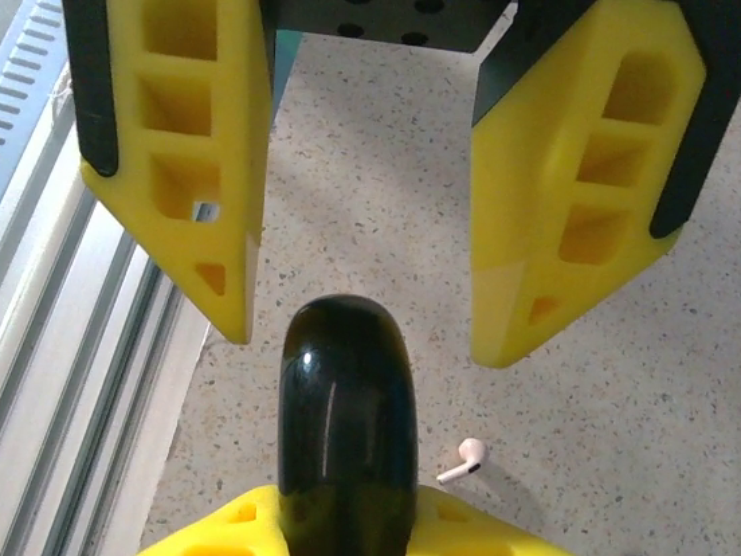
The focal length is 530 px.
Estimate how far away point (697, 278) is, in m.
0.35
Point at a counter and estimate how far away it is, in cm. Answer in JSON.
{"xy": [675, 400], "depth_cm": 32.5}
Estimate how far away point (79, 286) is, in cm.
28.9
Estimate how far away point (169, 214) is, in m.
0.09
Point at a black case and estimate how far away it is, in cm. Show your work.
Position in the image: (348, 427)
Edges: (278, 447), (416, 447)
Apparent span = 416 - 278 = 138 px
Physical span ≈ 1.9 cm
Depth = focal length × physical span / apparent span = 530 × 1.9 / 138 = 7.3 cm
